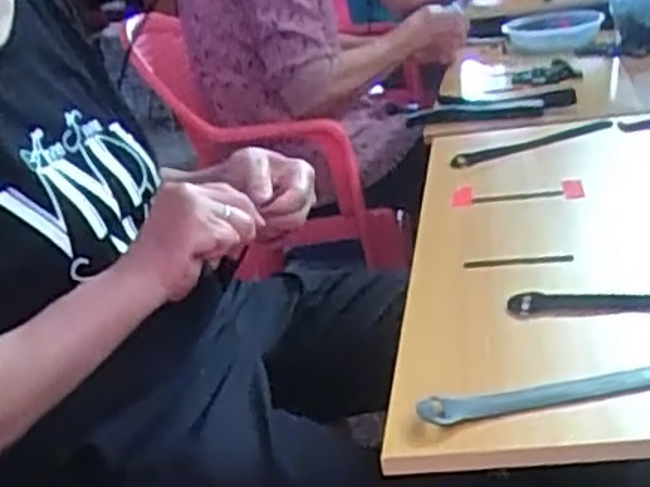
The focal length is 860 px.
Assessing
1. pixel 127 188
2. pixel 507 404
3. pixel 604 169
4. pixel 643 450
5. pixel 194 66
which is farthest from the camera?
pixel 194 66

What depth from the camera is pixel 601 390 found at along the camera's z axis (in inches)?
19.44

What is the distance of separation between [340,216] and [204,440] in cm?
100.7

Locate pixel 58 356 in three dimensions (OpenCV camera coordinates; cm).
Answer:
(-19.3, 8.3, 65.5)

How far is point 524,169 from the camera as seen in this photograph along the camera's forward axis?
1.08 meters

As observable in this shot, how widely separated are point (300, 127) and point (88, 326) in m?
1.06

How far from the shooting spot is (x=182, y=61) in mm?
2227

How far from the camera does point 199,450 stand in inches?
27.18

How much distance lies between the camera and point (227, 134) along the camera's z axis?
71.83 inches

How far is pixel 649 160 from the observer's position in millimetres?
1124

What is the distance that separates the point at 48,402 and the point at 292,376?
319 mm

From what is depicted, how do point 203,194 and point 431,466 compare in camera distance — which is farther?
point 203,194

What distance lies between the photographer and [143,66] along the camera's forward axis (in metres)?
2.10

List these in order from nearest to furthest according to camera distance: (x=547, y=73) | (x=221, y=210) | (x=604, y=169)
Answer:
1. (x=221, y=210)
2. (x=604, y=169)
3. (x=547, y=73)

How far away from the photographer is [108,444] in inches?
27.63

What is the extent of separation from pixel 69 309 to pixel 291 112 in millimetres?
1237

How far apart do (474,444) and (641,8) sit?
233.9 cm

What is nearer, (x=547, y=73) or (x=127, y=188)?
(x=127, y=188)

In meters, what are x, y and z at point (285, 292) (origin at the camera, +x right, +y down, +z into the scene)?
(-0.042, 0.053, 0.944)

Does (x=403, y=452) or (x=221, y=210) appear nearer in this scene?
(x=403, y=452)

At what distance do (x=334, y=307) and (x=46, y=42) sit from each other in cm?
48.6

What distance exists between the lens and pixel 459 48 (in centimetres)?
229.1

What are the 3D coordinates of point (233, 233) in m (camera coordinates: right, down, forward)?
(-0.074, -0.009, 0.719)
